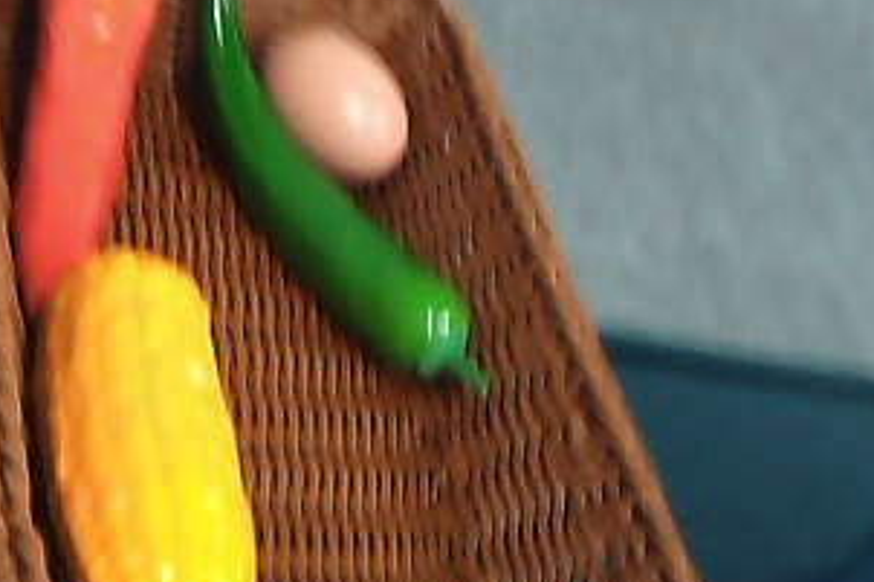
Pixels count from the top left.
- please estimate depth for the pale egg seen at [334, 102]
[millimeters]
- about 443 mm
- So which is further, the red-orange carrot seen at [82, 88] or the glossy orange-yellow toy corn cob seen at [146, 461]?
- the red-orange carrot
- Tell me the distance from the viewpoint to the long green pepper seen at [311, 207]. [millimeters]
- about 421 mm
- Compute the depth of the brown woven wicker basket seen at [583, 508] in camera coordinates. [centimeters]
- about 39.0 cm
